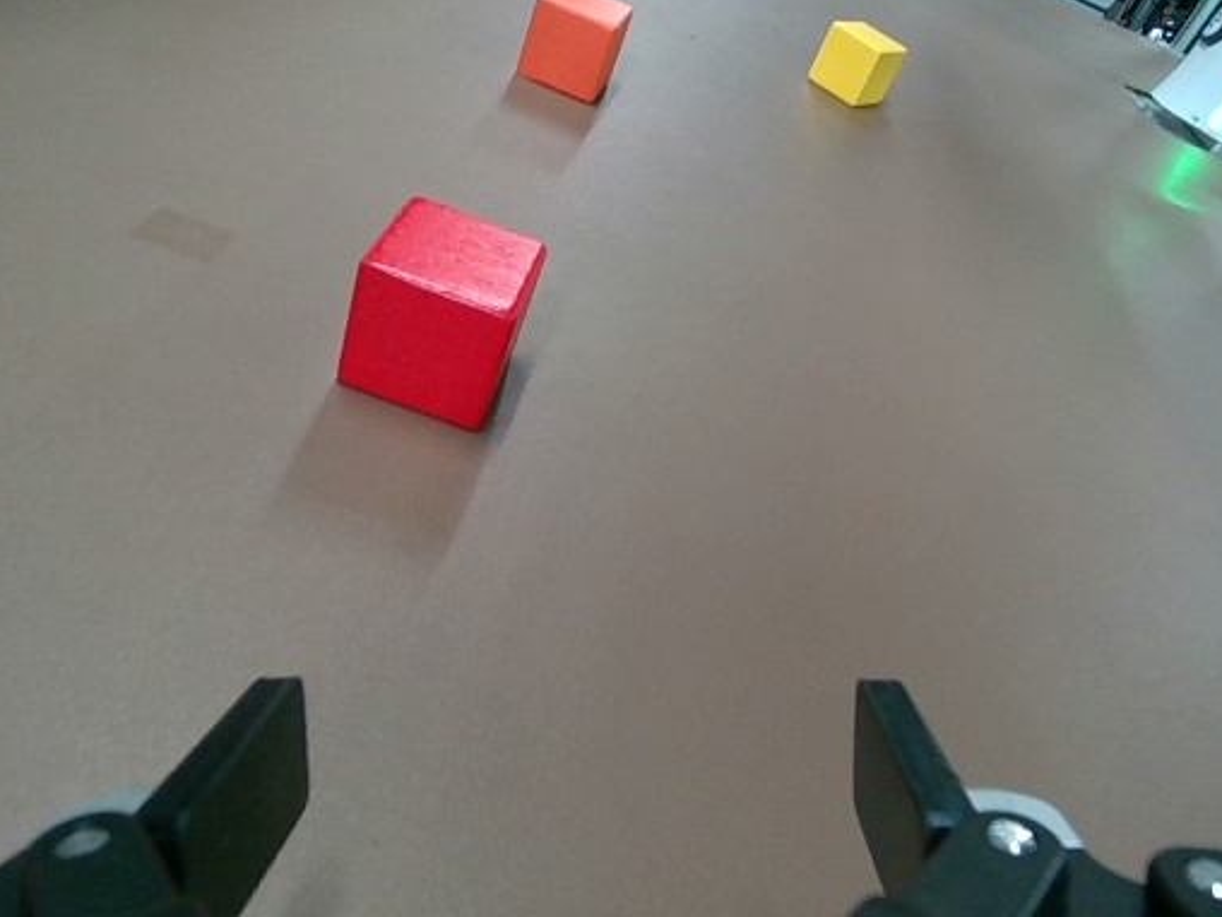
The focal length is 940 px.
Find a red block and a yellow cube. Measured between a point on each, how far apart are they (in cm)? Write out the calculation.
Red block: pixel (448, 280), depth ~ 28.5 cm
Yellow cube: pixel (859, 61), depth ~ 72.1 cm
Gap in the image plane ~ 30.5 cm
Depth gap = 72.1 - 28.5 = 43.6 cm
Total distance = sqrt(gap in the image plane**2 + depth gap**2) = sqrt(30.5**2 + 43.6**2) = 53.2 cm
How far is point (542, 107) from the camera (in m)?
0.53
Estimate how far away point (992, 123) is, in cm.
86.2
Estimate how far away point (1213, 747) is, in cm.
31.5
